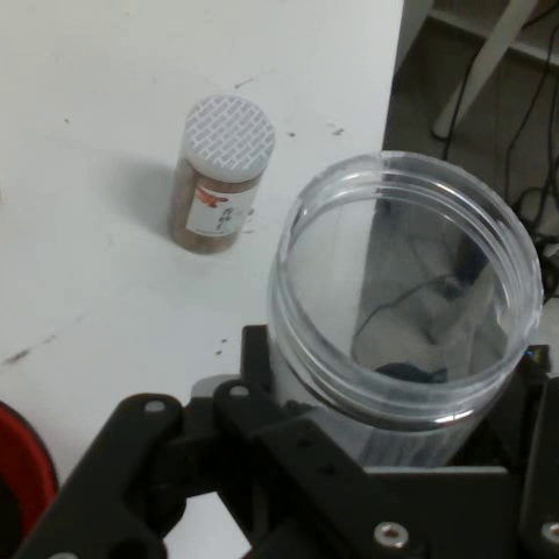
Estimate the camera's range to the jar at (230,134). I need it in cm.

The jar at (230,134) sits about 48.3 centimetres away.

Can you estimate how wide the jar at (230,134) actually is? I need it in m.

That'd be about 0.058 metres.

